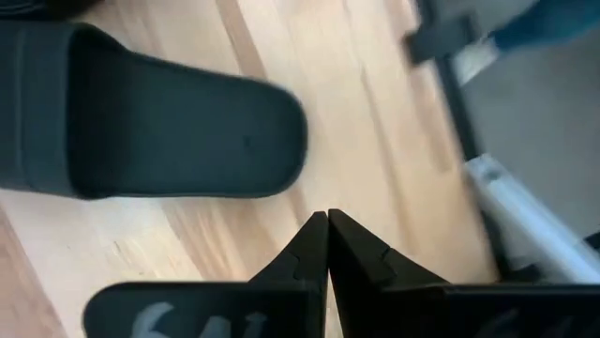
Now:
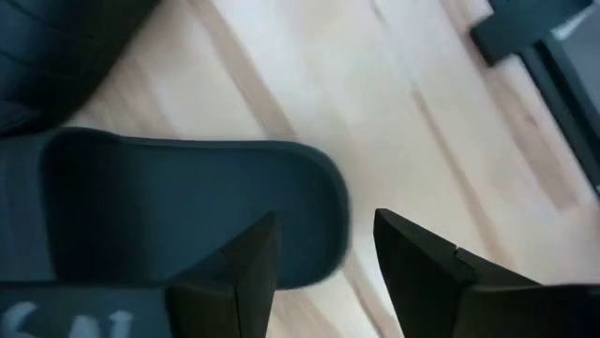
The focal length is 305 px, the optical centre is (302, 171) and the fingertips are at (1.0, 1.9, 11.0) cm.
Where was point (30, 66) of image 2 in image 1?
out of view
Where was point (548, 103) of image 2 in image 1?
[445, 100]
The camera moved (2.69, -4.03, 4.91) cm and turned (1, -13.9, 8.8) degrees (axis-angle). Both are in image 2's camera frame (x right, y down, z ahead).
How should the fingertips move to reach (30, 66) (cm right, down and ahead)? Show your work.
Same point in image 1: out of view, so can't triangulate
Depth by eye ~ 15.1 cm
Right of the camera ~ -13.7 cm
Down from the camera ~ -5.3 cm
From the fingertips = (right, down, depth) - fingertips = (-13.7, -5.3, 15.1) - (1.0, 1.9, 11.0) = (-14.7, -7.2, 4.1) cm
If I closed now, would that point be between the fingertips? no
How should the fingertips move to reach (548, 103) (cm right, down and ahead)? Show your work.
Same point in image 1: (445, 100)
Lens distortion: small
With the camera's turn undone = (445, 100) rotated by (-1, 13.9, -8.8) degrees = (532, 64)
Shift in y = 64 - 103 = -39 px
Pixels from centre = 64 - 171 = -107 px
Depth = (focal length * move down - pixels from centre * move ahead) / shift = (305 * (-4.03) - (-107) * 4.91) / (-39) = (-1229.15 - (-525.37)) / (-39) = -703.78 / (-39) = 18.0 cm
Right of the camera ~ 14.8 cm
Down from the camera ~ -4.1 cm
From the fingertips = (right, down, depth) - fingertips = (14.8, -4.1, 18.0) - (1.0, 1.9, 11.0) = (13.8, -6.0, 7.0) cm
If I closed now, would that point be between the fingertips? no
